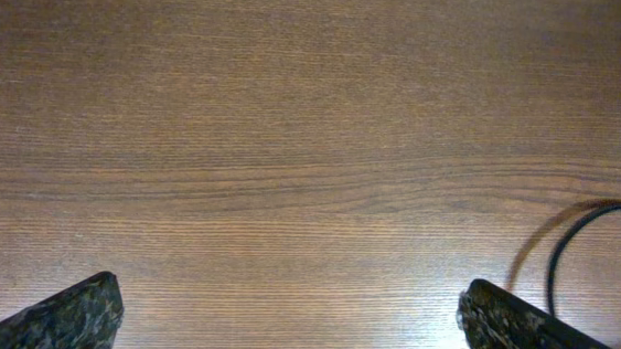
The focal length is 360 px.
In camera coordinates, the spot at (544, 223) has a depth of 0.283 m.
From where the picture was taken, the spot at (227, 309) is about 0.258 m away.
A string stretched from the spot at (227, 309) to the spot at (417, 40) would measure 0.246 m.
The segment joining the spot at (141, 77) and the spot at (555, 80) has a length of 0.317 m.
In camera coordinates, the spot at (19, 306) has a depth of 0.243 m.
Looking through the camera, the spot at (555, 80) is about 0.285 m away.
